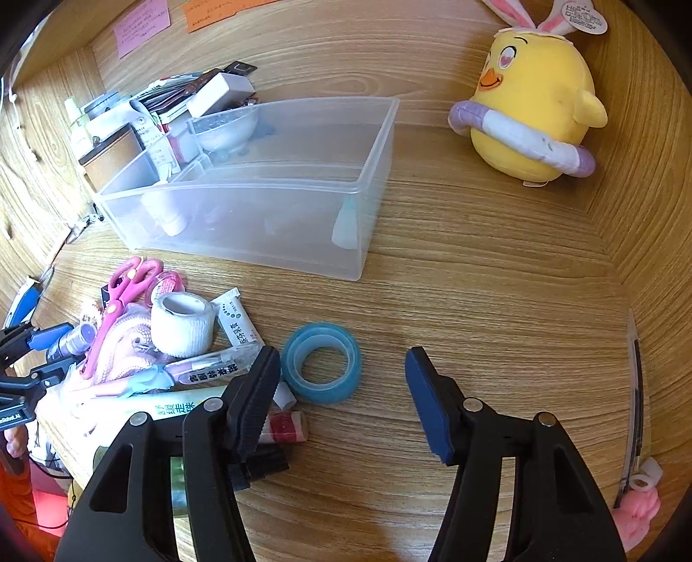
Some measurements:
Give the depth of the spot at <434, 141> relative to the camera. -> The spot at <434, 141> sits about 28.3 centimetres away.
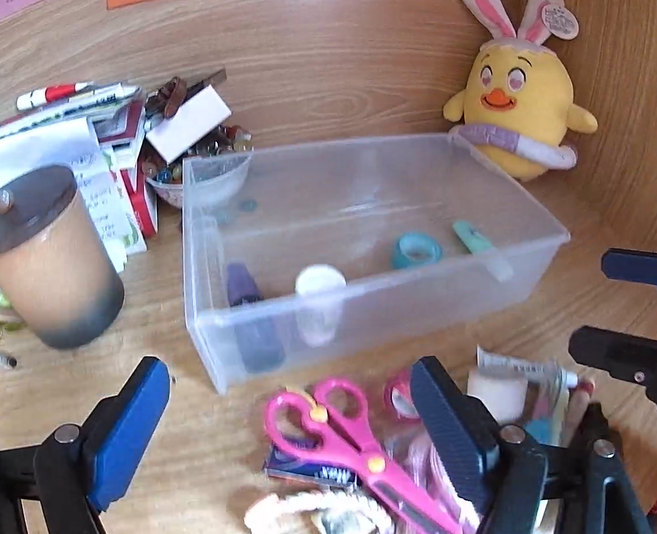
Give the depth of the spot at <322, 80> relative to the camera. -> The spot at <322, 80> sits about 36.3 centimetres away.
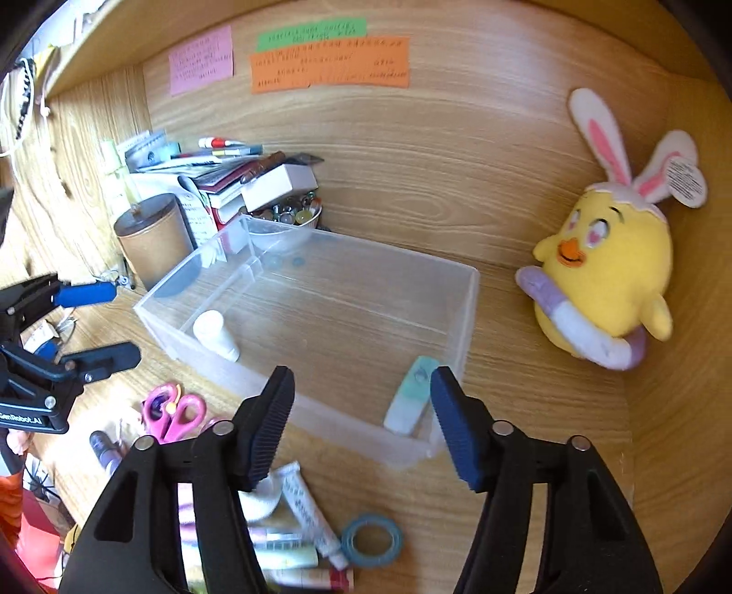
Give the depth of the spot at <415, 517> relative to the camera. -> The spot at <415, 517> sits about 15.3 centimetres away.
